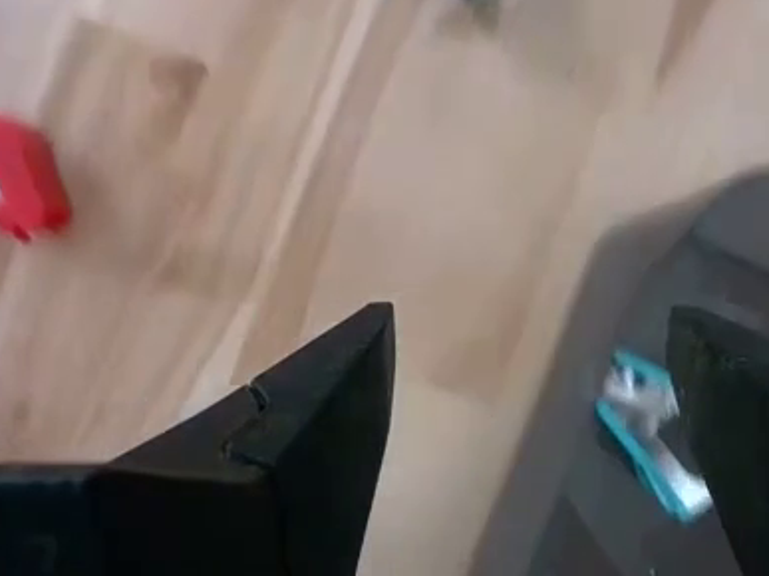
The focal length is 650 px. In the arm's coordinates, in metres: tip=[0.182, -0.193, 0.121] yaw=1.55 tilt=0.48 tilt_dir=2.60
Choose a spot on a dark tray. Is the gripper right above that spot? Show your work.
Dark tray: pixel (750, 292)
Where the gripper would land: (412, 296)
Offset right in the picture ≈ 0.135 m
Offset up in the picture ≈ -0.001 m
Picture right, in the arm's axes = (cos(yaw), sin(yaw)) = (cos(1.55), sin(1.55)) = (0.021, 1.000)
Picture up, in the arm's axes = (-sin(yaw), cos(yaw)) = (-1.000, 0.021)
Move = offset right · picture right + offset up · picture up = 0.135 · (0.021, 1.000) + (-0.001) · (-1.000, 0.021) = (0.004, 0.135) m
Target = tip + move = (0.182, -0.193) + (0.004, 0.135) = (0.186, -0.058) m
Length of the move = √(0.004² + 0.135²) = 0.135 m
Lined up (within 0.02 m)? 0.135 ≥ 0.02, so no
